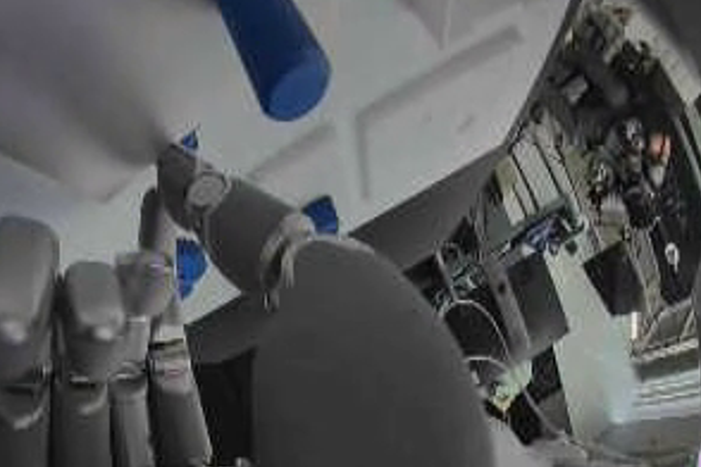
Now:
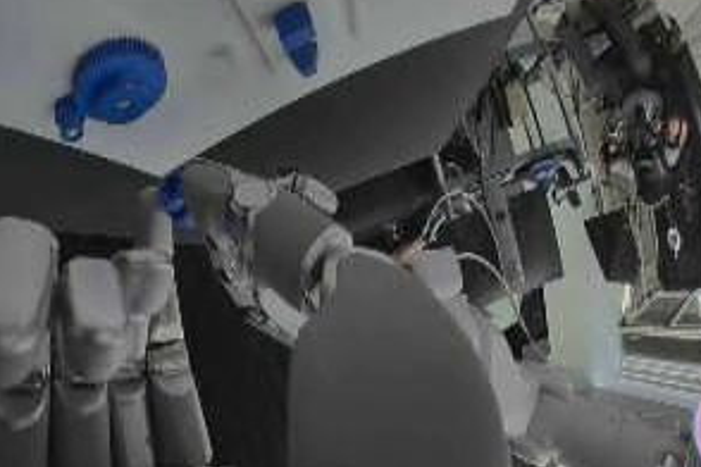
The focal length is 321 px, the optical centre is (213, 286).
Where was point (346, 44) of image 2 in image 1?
[361, 209]
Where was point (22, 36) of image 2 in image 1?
[77, 244]
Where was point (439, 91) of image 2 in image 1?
[440, 213]
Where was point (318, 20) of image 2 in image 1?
[339, 204]
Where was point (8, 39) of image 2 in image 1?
[63, 246]
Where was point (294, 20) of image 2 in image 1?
[321, 216]
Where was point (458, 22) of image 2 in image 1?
[457, 166]
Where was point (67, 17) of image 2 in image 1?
[120, 229]
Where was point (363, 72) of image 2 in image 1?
[373, 221]
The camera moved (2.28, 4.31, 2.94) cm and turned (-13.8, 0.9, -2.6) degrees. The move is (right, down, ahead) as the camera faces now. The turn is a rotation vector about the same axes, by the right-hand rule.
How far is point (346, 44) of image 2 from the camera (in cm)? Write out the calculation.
Same point in image 1: (361, 209)
Lens distortion: too large to triangulate
Depth ≈ 21.1 cm
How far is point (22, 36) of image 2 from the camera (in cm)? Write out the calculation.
Same point in image 1: (77, 244)
Lens distortion: too large to triangulate
Depth ≈ 13.3 cm
